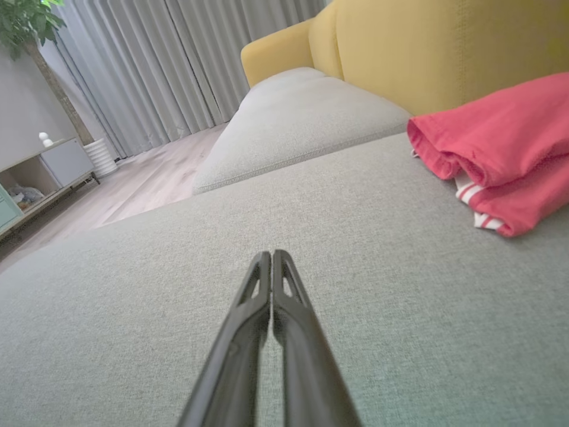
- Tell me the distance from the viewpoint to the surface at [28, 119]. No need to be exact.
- 263 centimetres or so.
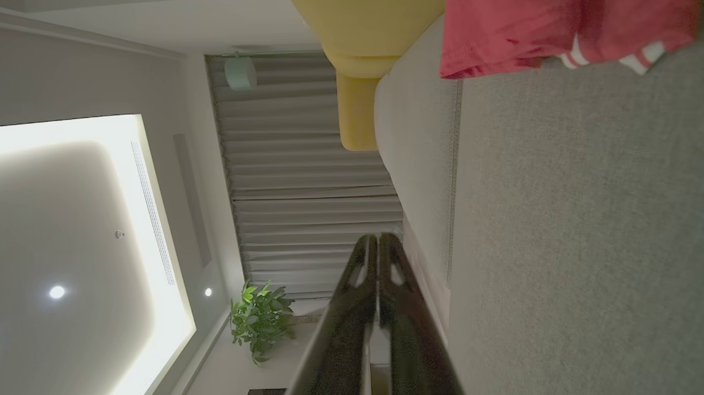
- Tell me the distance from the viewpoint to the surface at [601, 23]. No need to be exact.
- 12 centimetres or so.
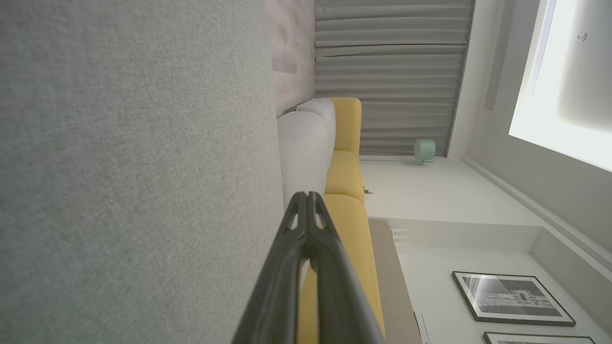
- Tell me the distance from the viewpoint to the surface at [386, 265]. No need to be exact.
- 150 centimetres or so.
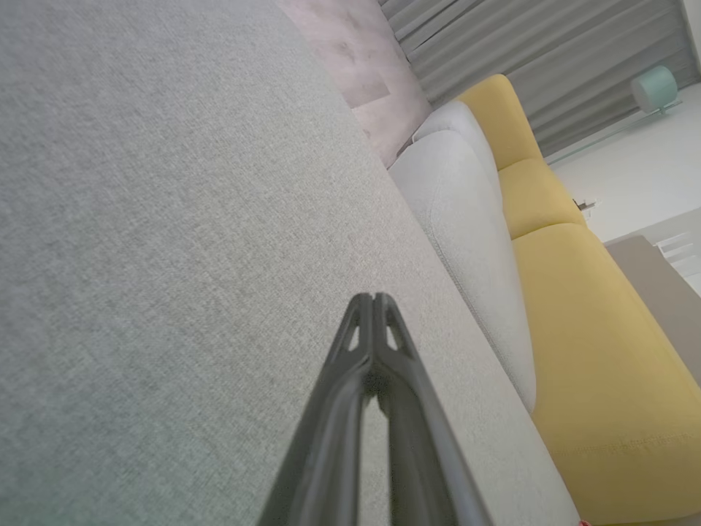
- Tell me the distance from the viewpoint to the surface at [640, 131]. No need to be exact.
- 261 centimetres or so.
